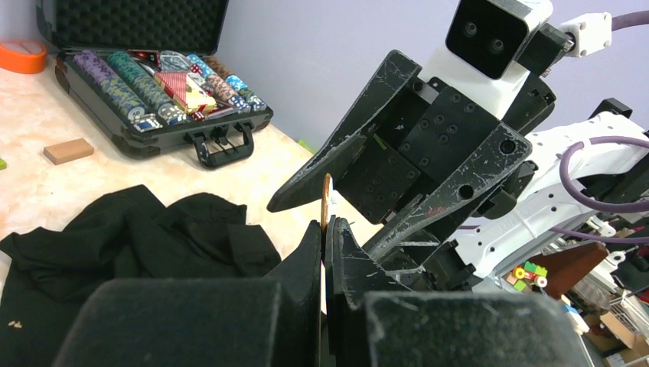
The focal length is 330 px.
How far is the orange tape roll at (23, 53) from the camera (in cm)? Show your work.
True size ≈ 4.9 cm
Edges: (23, 41), (23, 73)
Apparent size = 73 - 41 = 32 px
Distance = focal length * true size / apparent size = 330 * 4.9 / 32 = 50.5 cm
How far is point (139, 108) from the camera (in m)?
0.506
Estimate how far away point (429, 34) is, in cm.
66.8
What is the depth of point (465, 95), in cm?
19.6
